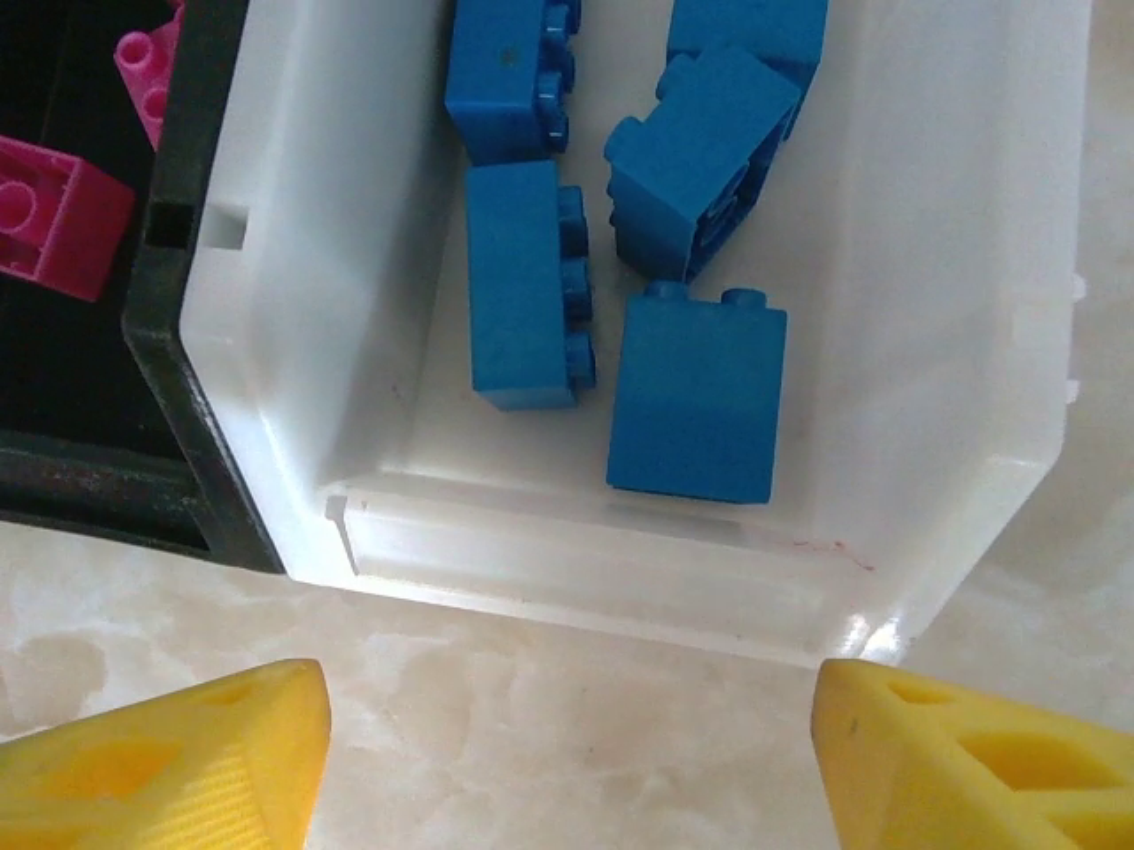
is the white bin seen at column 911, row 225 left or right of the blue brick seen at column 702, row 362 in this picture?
Right.
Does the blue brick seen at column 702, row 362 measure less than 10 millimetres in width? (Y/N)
N.
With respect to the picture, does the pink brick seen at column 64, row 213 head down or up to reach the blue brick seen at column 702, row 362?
Down.
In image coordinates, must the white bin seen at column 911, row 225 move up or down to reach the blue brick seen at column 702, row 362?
Down.
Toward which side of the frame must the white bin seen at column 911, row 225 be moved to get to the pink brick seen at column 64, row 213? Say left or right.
Left.
